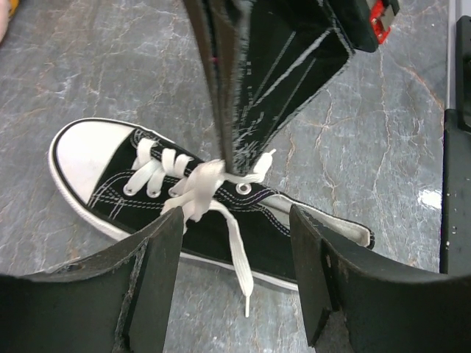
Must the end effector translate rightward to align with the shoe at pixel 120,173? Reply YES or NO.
NO
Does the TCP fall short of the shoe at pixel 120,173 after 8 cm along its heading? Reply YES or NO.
NO
